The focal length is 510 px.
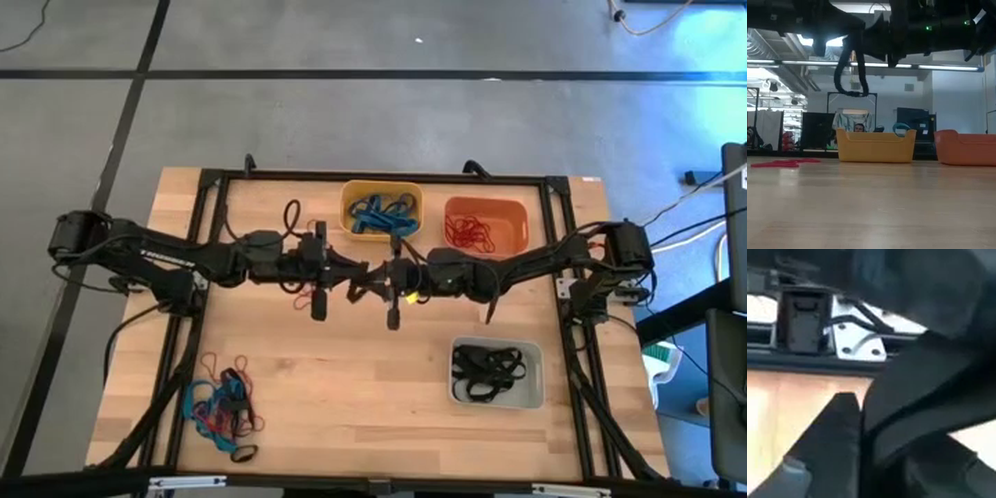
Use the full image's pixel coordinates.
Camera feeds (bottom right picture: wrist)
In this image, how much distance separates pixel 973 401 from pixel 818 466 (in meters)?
0.026

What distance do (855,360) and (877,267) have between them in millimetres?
432

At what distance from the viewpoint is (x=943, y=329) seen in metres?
0.073

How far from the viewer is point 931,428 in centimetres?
8.3

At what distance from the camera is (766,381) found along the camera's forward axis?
49.7cm

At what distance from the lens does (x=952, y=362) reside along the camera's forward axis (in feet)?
0.272

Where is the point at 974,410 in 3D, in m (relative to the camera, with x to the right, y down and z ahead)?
(0.015, 0.006, 0.081)

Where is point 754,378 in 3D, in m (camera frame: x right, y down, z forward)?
(-0.118, 0.004, 0.499)

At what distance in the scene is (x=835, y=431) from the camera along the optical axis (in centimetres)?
8.5

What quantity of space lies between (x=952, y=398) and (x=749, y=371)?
44.4cm

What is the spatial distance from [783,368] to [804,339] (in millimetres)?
38

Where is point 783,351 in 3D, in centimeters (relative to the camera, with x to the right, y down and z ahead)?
(-9.0, -2.3, 51.0)

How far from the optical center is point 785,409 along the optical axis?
1.511 feet

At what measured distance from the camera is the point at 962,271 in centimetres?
6.8

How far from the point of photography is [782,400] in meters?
0.472

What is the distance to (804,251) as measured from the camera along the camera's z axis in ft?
0.377

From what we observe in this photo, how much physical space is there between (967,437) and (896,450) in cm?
39.4

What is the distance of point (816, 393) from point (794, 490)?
0.428 meters
